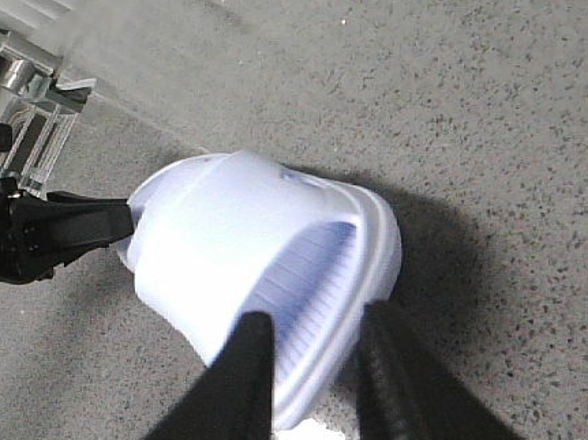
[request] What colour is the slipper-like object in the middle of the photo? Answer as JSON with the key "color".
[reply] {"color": "white"}
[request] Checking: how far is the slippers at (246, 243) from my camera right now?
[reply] 275 mm
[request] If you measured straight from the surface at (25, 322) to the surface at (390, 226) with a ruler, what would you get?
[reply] 568 mm
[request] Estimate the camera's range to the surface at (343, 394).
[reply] 316 mm
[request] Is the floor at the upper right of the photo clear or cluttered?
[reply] clear of objects
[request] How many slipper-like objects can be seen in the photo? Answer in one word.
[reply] One
